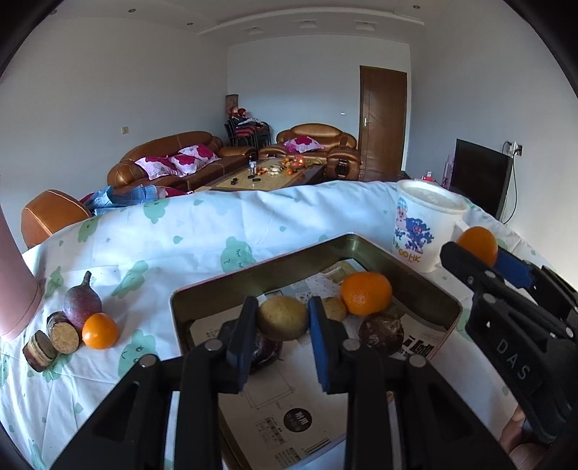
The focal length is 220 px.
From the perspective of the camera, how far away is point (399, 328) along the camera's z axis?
14.9 cm

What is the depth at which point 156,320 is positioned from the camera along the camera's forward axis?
0.189m

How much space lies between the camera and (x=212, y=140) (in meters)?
3.210

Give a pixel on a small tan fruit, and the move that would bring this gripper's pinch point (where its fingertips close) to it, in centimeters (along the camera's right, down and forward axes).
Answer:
[334,308], offset (4.3, 1.5, 4.3)

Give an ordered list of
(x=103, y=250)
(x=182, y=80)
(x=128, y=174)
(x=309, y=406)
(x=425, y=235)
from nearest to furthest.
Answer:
(x=309, y=406) < (x=425, y=235) < (x=103, y=250) < (x=128, y=174) < (x=182, y=80)

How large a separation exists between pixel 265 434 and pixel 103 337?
0.545ft

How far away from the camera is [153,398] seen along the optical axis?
49 millimetres

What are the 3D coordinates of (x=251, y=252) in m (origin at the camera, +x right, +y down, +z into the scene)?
(-0.040, 0.007, 0.283)

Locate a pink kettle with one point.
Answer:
(16, 293)

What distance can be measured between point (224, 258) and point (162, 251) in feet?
0.292

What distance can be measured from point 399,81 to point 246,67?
2.971 metres

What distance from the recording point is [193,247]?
0.903 feet

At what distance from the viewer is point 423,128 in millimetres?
2563

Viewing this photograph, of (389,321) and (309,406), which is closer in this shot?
(309,406)

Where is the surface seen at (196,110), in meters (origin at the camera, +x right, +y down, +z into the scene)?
(-1.457, -2.321, 3.032)

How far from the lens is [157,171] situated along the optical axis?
75.46 inches

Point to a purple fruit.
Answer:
[82,307]

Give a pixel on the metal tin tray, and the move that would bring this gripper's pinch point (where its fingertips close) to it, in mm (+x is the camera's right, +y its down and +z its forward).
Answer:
(426, 282), offset (129, -4, 35)

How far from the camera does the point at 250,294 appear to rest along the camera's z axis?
0.687 feet

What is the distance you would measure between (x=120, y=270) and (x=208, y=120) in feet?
13.271

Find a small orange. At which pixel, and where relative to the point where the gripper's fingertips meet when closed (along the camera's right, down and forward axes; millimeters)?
[100, 330], offset (-170, 43, 13)

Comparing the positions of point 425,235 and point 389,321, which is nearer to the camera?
point 389,321

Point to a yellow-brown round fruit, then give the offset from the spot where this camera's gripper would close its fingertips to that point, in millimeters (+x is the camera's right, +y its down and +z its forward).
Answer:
(283, 317), offset (1, -1, -28)
